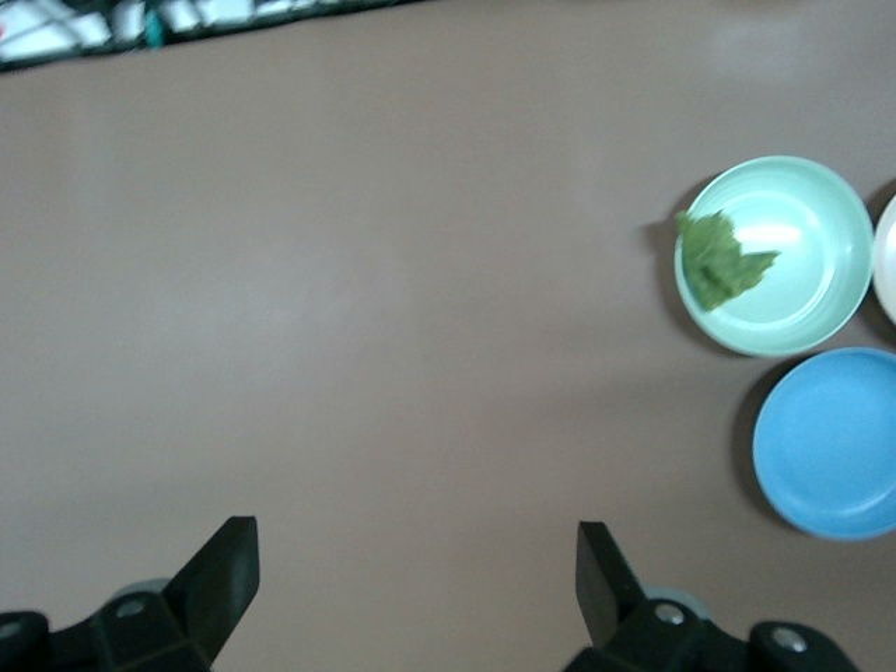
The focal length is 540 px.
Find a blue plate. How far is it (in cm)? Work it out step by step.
Pixel: (826, 426)
Edges: (824, 353), (824, 536)
Span in pixels = 536 - 353 = 183 px
Physical span ≈ 18.9 cm
Distance = focal length · physical span / span in pixels = 540 · 18.9 / 183 = 55.8 cm
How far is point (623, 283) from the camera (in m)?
0.572
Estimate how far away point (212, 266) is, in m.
0.572
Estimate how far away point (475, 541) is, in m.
0.585
